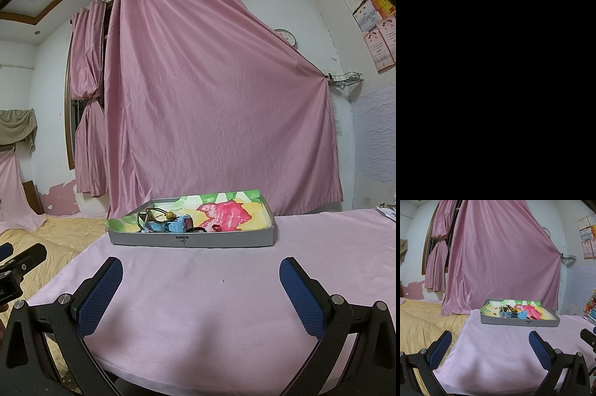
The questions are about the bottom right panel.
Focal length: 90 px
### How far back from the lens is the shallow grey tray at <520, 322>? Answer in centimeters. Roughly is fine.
Depth: 33 cm.

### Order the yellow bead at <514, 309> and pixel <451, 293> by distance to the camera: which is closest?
I'd say the yellow bead at <514, 309>.

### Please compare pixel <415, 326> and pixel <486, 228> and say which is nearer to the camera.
Closer: pixel <415, 326>

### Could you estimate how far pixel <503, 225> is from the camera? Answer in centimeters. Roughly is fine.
Roughly 101 cm from the viewpoint.

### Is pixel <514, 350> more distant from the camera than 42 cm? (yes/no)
No.

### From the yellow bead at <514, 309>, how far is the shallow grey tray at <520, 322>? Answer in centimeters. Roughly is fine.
About 7 cm, straight-line.

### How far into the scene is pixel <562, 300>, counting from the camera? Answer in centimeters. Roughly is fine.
Roughly 133 cm.

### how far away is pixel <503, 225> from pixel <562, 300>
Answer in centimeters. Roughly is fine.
Just about 149 cm.

